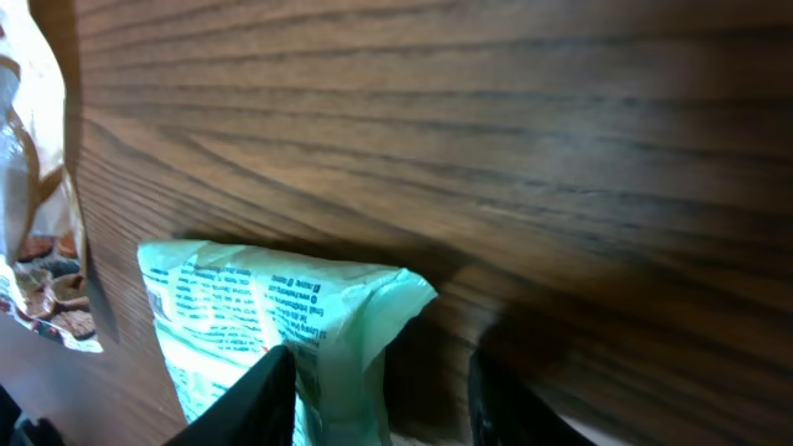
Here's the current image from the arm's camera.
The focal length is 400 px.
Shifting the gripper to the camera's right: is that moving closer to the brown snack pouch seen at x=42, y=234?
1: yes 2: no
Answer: 2
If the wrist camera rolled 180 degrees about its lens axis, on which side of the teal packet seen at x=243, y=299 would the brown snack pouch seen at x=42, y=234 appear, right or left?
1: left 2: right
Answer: 2
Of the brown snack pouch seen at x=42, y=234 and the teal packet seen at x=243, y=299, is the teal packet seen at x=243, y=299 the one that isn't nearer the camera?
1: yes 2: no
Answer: 2
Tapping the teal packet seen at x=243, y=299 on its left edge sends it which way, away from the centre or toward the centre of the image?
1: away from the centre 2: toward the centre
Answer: 2
